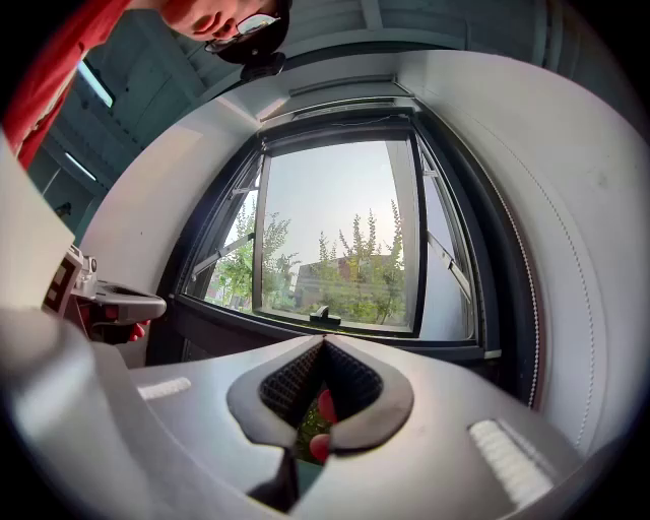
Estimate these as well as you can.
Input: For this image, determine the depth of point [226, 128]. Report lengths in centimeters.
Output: The camera is 44.3 cm from point [226, 128].
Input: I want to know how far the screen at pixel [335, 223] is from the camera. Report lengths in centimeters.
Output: That's 59.6 cm.
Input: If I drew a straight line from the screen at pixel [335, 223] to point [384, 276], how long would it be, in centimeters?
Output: Best guess: 27.3 cm.
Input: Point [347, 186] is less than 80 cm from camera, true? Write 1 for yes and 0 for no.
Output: 1
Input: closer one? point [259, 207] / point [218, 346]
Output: Closer: point [218, 346]
